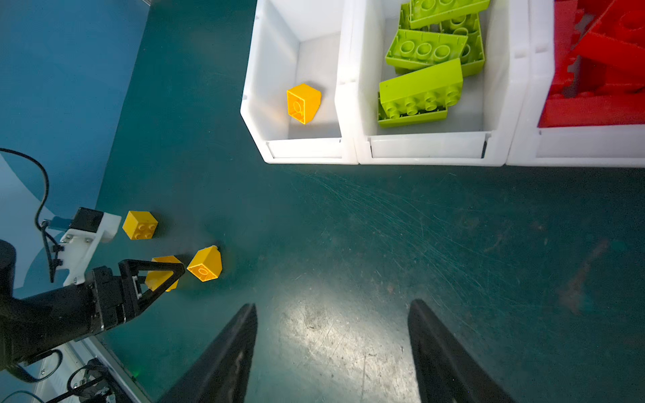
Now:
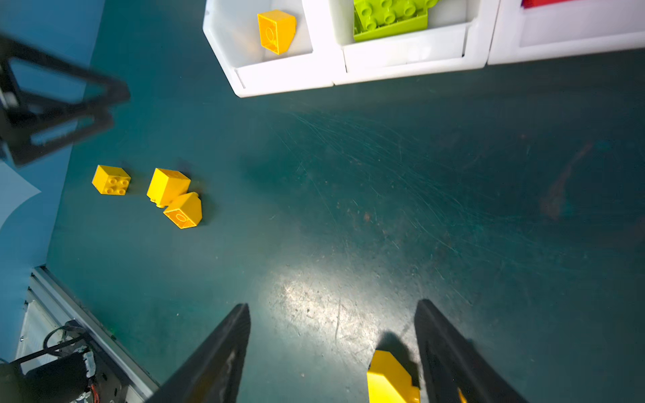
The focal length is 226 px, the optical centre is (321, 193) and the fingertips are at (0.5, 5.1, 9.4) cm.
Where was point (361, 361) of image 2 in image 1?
out of view
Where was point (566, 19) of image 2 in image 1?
[580, 141]
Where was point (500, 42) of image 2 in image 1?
[517, 151]
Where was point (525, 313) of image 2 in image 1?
out of view
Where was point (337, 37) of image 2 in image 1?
[363, 128]
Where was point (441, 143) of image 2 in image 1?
[461, 225]
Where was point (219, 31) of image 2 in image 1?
[254, 112]
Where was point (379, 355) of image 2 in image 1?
out of view
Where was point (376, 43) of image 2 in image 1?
[400, 138]
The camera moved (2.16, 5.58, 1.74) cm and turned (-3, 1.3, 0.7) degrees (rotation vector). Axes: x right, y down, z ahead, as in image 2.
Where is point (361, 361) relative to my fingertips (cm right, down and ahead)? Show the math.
Same point in image 1: out of view, so can't triangulate
Estimated depth ≈ 20.8 cm
Right of the camera ≈ 3.7 cm
Down from the camera ≈ 14.4 cm
Offset = (right, down, depth) − fingertips = (3.7, 14.4, 20.8) − (0.5, 5.1, 9.4) = (3.2, 9.3, 11.4) cm
Between the fingers? no
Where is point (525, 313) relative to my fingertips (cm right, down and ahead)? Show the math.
Same point in image 1: out of view, so can't triangulate
Estimated depth ≈ 16.5 cm
Right of the camera ≈ 14.9 cm
Down from the camera ≈ 8.2 cm
Offset = (right, down, depth) − fingertips = (14.9, 8.2, 16.5) − (0.5, 5.1, 9.4) = (14.4, 3.1, 7.1) cm
Between the fingers? no
